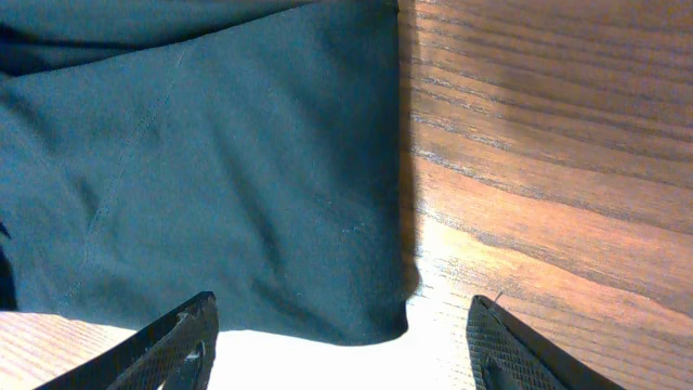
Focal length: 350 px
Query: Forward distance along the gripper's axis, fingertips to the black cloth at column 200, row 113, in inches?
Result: ~4.2 inches
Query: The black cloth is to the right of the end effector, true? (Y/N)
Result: N
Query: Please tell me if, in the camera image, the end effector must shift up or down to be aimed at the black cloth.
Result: up
